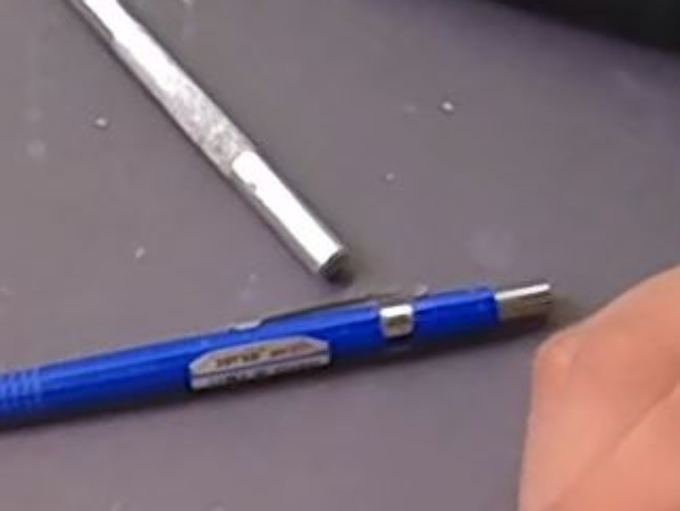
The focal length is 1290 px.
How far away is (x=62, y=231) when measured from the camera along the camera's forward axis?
0.250 metres

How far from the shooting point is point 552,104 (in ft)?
0.887

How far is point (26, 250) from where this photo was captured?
24.9 cm

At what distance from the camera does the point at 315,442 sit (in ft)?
0.763

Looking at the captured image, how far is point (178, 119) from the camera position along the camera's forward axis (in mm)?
257

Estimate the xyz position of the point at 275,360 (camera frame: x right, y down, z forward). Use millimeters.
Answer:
(-11, 19, 232)

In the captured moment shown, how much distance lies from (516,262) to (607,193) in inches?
1.06

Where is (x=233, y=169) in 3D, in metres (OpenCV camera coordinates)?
(-0.021, -0.017, 0.250)

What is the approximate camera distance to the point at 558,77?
0.274 m

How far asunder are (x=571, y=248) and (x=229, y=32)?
85 mm

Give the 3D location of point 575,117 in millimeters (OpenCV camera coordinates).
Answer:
(50, -29, 270)

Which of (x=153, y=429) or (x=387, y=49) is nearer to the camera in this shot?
(x=153, y=429)

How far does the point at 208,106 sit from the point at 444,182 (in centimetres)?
5.0

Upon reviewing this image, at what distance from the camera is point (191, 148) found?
0.840ft

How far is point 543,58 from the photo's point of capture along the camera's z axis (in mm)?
275

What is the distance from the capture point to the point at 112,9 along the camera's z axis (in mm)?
265

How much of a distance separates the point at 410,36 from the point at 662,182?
0.202 feet

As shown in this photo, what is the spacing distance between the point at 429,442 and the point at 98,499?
59mm

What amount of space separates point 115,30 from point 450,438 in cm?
10.8

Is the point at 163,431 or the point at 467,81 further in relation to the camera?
the point at 467,81

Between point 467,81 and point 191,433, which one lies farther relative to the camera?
point 467,81
